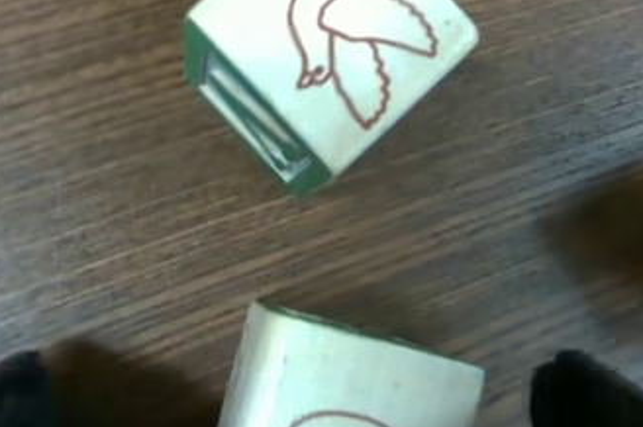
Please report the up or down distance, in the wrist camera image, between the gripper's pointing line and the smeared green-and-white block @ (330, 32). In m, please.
That's 0.050 metres up, gripper frame.

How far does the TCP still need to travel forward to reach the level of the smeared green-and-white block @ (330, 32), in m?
Approximately 0.013 metres.

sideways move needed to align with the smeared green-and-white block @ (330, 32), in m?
For the smeared green-and-white block @ (330, 32): 0.004 metres right.

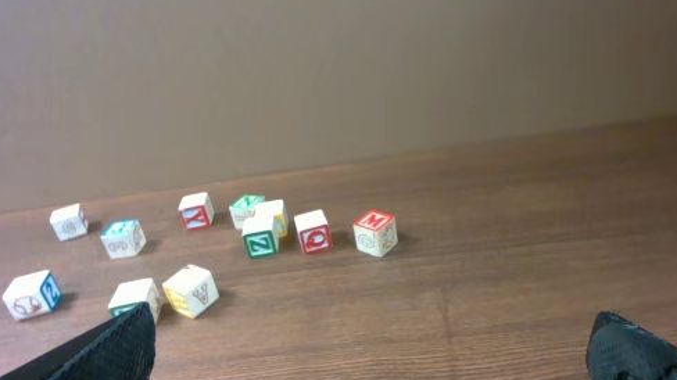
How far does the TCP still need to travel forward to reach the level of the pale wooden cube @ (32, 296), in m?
Approximately 0.245 metres.

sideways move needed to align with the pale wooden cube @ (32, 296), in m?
For the pale wooden cube @ (32, 296): 0.309 metres left.

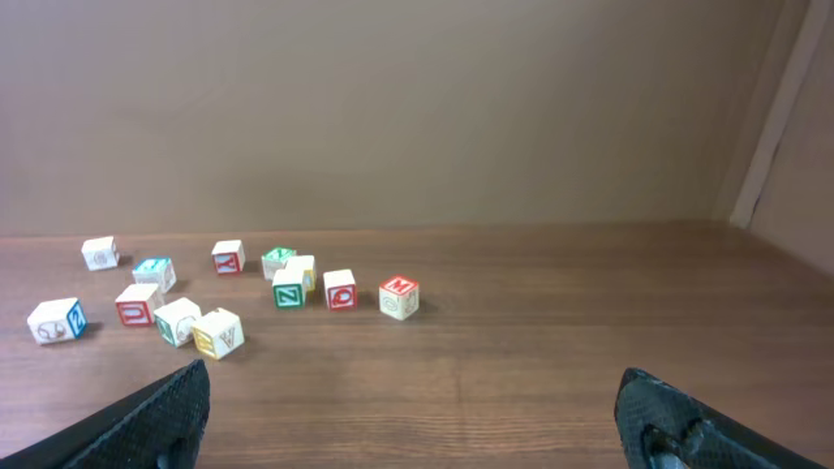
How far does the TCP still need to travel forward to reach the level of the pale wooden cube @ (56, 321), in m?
Approximately 0.243 metres.

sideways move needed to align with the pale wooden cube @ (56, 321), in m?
For the pale wooden cube @ (56, 321): 0.330 metres left.

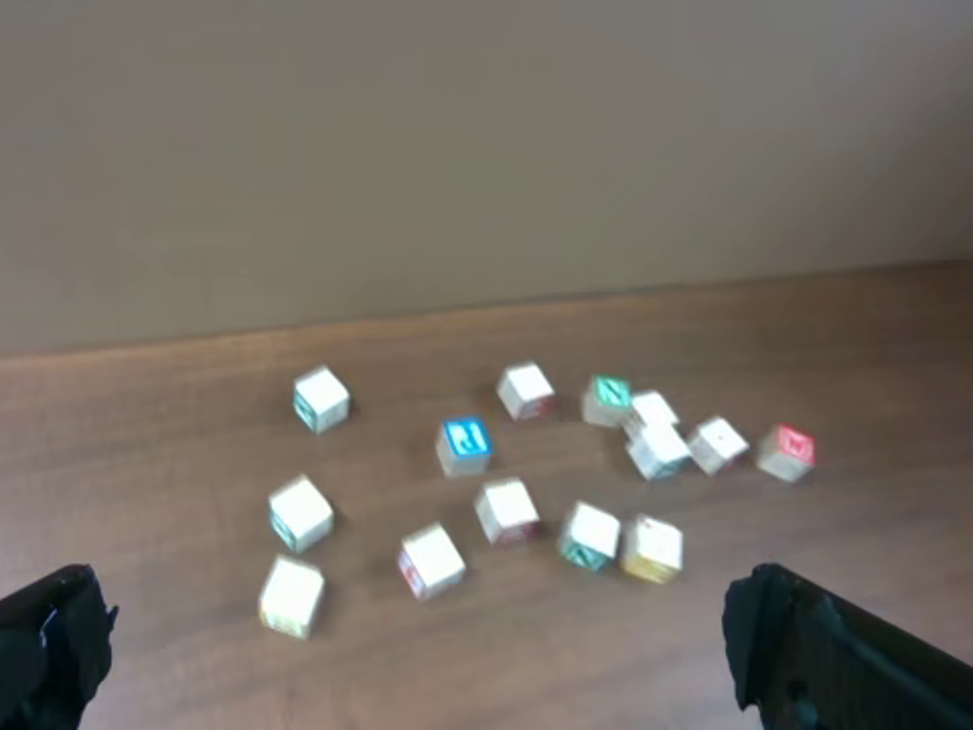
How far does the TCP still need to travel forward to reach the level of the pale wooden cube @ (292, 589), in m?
Approximately 0.224 metres.

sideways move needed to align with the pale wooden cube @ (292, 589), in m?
For the pale wooden cube @ (292, 589): 0.081 metres left.

